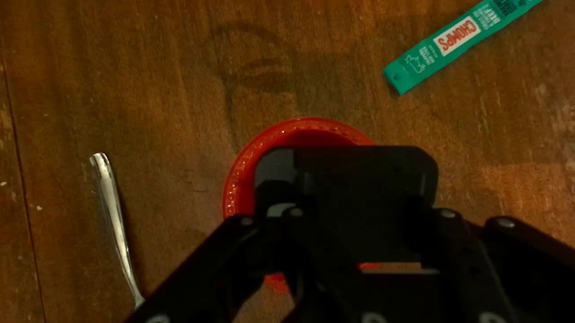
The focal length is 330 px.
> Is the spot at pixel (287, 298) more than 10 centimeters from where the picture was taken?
Yes.
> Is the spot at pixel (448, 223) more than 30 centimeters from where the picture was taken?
No.
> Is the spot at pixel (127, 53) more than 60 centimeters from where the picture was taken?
No.
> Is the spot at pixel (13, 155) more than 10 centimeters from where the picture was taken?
Yes.
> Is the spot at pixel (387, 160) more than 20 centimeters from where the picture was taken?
No.
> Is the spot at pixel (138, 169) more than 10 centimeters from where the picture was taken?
Yes.
